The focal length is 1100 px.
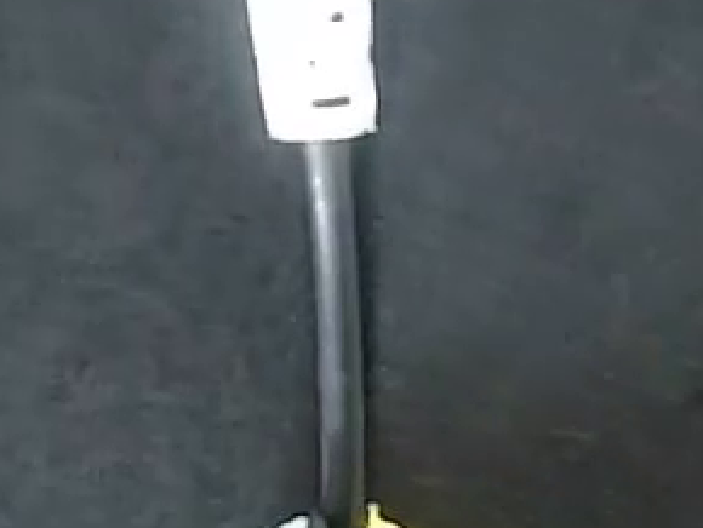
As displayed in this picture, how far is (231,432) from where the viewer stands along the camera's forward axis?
156mm

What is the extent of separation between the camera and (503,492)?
15.9 cm

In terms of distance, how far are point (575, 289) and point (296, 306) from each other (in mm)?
39

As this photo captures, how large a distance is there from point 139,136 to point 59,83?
0.039ft

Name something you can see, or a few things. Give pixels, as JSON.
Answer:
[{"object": "thin black cable", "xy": [333, 345]}]

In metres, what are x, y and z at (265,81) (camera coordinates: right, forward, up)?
(-0.011, 0.146, 0.023)

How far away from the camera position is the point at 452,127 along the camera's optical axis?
0.148 meters

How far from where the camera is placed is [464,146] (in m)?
0.149

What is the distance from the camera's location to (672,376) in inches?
6.06

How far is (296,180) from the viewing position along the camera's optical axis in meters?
0.148

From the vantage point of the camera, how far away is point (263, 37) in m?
0.144

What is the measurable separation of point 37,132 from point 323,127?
37 millimetres

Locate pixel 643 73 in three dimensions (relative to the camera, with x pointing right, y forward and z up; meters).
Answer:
(0.038, 0.146, 0.025)

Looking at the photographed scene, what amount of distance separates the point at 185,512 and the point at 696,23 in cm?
9.7

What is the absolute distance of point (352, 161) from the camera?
0.149 metres
